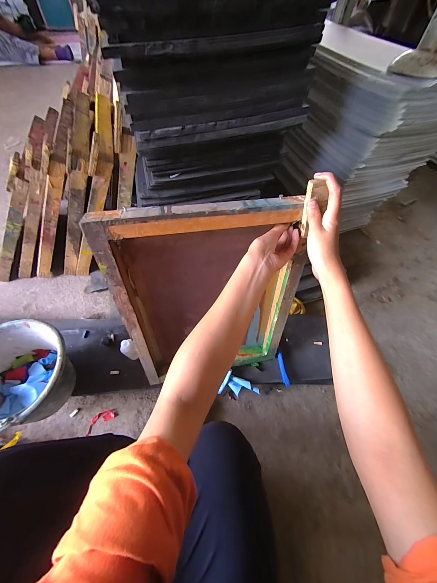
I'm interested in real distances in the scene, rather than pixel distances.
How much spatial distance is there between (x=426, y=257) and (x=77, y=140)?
133.5 centimetres

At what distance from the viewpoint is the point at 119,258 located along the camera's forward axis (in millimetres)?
368

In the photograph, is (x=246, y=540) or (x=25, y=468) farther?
(x=25, y=468)

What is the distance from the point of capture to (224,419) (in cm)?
62.8

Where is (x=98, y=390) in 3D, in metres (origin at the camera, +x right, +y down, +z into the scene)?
(-0.349, 0.290, 0.658)

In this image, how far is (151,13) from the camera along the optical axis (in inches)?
10.13

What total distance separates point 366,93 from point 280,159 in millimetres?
340

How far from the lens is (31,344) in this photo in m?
0.614

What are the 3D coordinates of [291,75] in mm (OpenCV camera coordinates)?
(114, -336, 352)

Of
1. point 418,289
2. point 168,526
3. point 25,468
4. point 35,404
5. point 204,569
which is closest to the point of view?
point 168,526

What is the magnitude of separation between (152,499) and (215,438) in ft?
0.689

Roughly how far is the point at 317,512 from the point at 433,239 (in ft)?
4.122

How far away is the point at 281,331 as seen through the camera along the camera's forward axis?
1.873 ft

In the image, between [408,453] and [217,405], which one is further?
[217,405]

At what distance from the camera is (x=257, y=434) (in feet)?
2.022

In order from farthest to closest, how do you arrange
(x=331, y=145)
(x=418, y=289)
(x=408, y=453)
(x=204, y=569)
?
1. (x=418, y=289)
2. (x=331, y=145)
3. (x=204, y=569)
4. (x=408, y=453)

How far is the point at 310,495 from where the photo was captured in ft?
1.865

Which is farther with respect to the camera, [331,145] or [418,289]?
[418,289]

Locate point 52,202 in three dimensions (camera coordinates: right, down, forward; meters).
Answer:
(-0.462, -0.249, 0.630)

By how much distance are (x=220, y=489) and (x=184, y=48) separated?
1.890 feet

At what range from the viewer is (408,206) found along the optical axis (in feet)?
3.913

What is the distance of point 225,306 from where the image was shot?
0.289m

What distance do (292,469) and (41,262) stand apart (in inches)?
40.07
